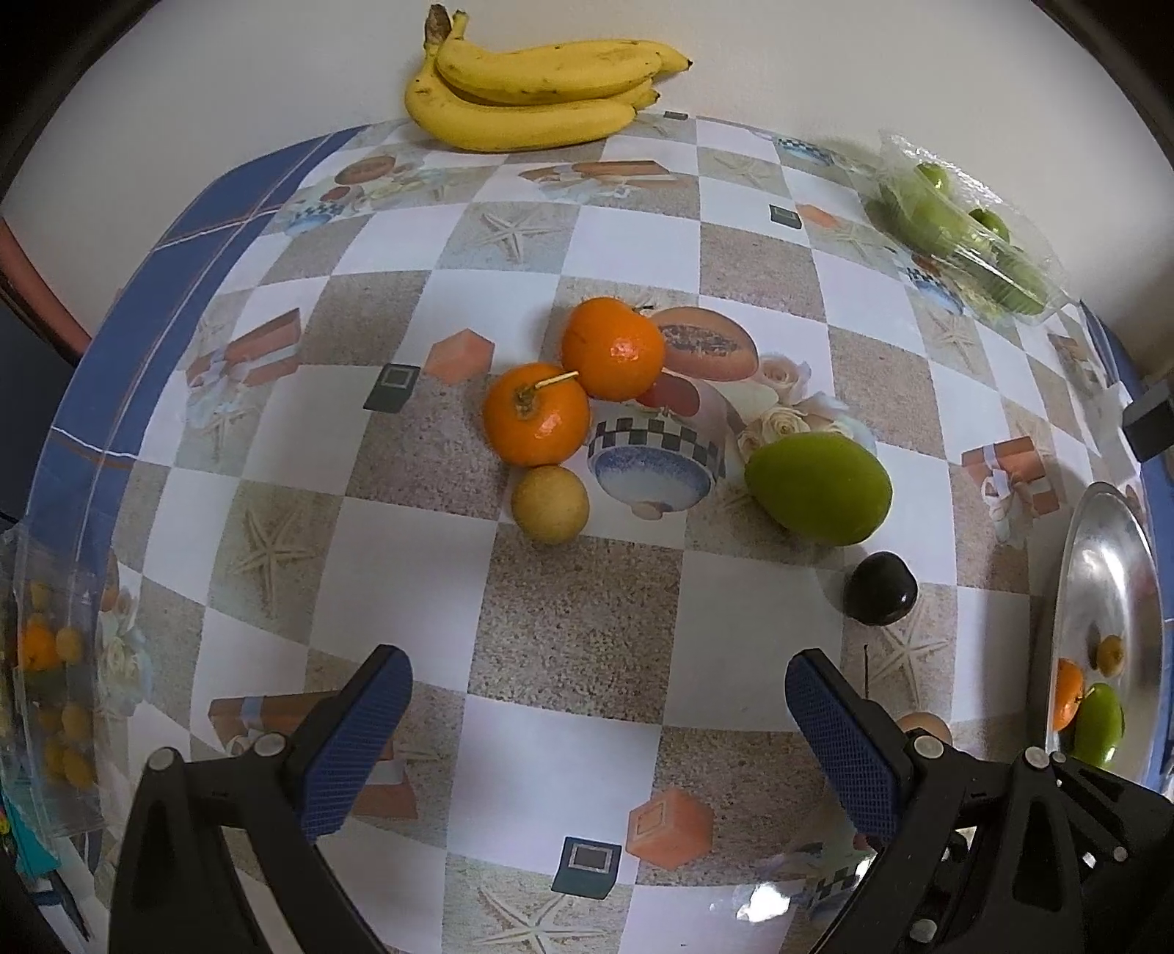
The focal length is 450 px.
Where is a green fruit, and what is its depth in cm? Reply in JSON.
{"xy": [817, 481], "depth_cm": 13.4}
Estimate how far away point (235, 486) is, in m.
0.161
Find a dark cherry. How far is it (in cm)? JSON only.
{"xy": [882, 588], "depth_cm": 13.5}
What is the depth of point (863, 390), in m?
0.180
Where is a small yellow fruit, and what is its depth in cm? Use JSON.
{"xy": [548, 501], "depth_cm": 14.1}
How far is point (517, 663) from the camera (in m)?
0.145
